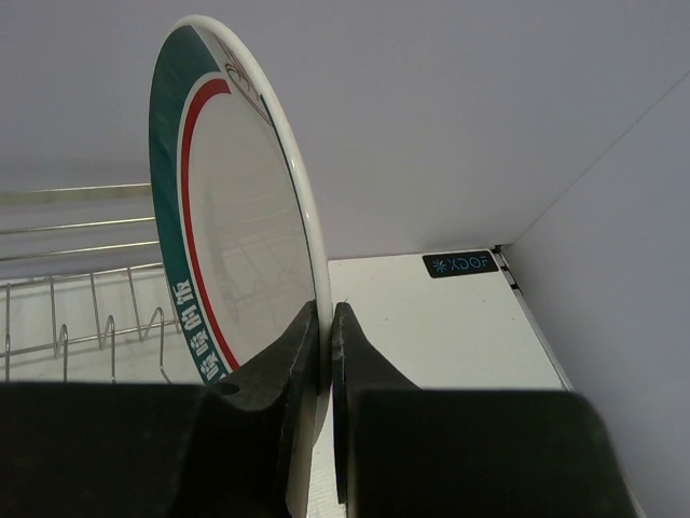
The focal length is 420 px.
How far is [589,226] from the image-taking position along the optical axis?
0.496m

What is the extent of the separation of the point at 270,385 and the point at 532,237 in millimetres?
566

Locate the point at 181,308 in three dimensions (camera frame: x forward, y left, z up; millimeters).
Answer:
(272, 106, -28)

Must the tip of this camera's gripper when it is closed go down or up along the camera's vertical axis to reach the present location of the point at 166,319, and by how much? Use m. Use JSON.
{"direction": "down", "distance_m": 0.034}

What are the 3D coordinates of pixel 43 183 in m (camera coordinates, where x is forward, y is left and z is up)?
(0.303, 0.219, 0.059)

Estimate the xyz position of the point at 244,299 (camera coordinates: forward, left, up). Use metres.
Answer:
(0.236, 0.056, -0.019)

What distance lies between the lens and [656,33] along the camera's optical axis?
34.2cm

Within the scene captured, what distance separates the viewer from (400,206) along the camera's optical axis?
0.452 m

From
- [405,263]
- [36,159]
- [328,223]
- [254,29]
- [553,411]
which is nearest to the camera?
[553,411]

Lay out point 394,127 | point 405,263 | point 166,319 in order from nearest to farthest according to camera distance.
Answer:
point 394,127, point 166,319, point 405,263

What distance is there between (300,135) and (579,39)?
0.230 m

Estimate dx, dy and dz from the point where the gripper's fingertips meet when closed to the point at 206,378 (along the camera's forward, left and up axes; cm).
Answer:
(10.7, 7.8, -5.2)

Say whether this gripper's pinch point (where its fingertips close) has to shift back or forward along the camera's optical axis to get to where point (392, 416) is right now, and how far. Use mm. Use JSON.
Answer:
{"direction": "back", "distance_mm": 116}

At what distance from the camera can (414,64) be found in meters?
0.303

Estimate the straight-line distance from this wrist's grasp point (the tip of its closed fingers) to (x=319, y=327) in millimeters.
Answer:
31

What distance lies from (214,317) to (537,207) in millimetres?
439

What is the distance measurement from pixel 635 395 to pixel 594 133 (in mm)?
290

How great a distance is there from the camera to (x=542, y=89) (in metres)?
0.361

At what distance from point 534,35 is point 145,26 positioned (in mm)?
266

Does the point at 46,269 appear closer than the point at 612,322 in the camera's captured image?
Yes

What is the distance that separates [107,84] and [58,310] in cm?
21.2

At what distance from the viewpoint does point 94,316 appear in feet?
1.211

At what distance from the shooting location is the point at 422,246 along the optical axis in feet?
1.742

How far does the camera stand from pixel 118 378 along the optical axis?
0.349 metres

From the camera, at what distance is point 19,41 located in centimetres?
22.2

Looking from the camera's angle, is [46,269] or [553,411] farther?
[46,269]
